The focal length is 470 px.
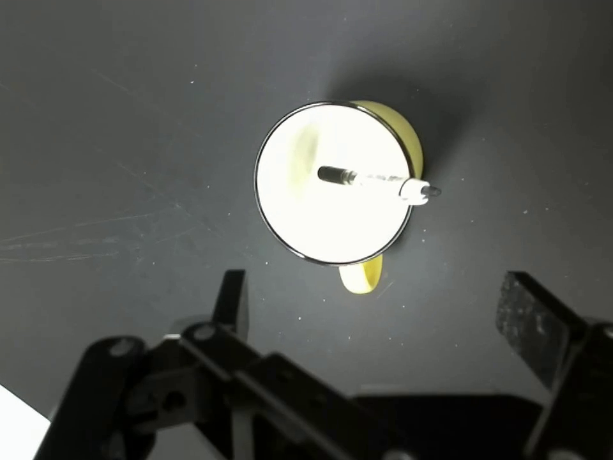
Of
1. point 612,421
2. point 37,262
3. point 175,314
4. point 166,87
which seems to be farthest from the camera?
point 37,262

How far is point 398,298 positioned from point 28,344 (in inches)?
18.52

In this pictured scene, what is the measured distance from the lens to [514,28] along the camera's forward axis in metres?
0.299

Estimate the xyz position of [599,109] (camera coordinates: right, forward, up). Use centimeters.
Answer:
(18.2, 30.0, 7.5)

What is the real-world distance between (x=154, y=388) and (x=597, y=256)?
322 millimetres

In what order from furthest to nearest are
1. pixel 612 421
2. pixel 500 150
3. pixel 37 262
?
pixel 37 262 → pixel 500 150 → pixel 612 421

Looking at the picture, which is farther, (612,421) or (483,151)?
(483,151)

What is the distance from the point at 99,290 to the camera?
498 millimetres

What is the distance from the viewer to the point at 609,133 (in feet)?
0.991

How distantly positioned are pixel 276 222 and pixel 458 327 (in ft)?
0.593

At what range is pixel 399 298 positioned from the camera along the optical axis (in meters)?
0.385

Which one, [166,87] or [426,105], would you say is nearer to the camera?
[426,105]

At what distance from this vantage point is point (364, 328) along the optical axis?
1.327 feet

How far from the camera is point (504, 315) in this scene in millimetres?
160

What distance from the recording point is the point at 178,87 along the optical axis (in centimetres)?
38.7

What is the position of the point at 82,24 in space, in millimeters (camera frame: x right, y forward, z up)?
(-193, 398, 177)

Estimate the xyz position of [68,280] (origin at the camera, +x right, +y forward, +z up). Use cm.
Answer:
(-26.4, 50.9, -5.6)

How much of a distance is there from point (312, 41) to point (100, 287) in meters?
0.339

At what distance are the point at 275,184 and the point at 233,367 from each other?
214mm

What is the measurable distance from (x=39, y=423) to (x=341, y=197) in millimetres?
570

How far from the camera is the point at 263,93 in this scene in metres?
0.365

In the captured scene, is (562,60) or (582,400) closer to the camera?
(582,400)

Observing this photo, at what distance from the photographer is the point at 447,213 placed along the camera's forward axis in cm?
35.0
